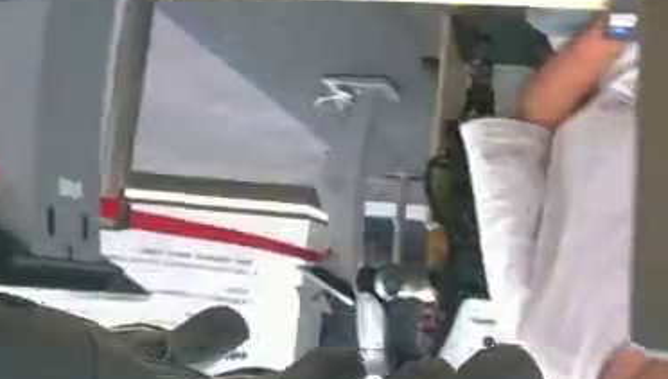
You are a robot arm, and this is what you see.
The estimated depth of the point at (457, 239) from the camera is 2159 millimeters.
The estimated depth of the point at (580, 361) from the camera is 943 millimeters.
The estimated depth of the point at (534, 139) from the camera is 1011 millimeters.
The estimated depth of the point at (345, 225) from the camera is 4203 millimeters.
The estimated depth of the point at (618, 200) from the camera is 952 millimeters.
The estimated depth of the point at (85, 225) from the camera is 1423 millimeters.
